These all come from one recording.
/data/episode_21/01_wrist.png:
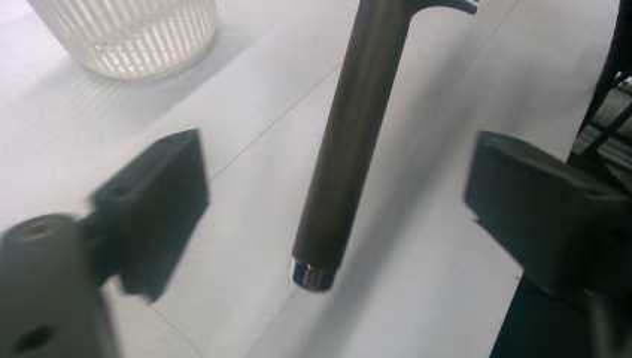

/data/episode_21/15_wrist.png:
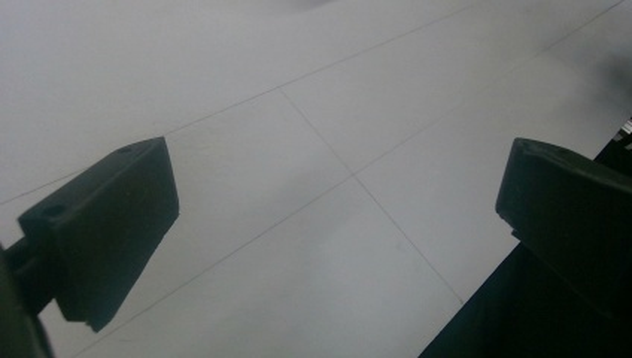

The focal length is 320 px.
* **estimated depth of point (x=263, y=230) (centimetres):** 19.8
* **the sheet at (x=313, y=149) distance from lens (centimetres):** 23.4
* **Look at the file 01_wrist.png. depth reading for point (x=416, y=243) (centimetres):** 21.4
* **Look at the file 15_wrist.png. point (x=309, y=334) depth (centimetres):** 17.5
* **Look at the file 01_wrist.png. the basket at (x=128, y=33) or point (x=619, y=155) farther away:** point (x=619, y=155)
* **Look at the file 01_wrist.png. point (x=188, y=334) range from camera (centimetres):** 17.7
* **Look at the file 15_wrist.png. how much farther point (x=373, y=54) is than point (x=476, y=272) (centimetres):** 8.3
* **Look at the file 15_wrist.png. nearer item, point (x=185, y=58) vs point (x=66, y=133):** point (x=66, y=133)
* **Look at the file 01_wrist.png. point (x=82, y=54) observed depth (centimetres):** 23.5
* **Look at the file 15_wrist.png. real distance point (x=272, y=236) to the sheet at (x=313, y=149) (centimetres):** 7.1
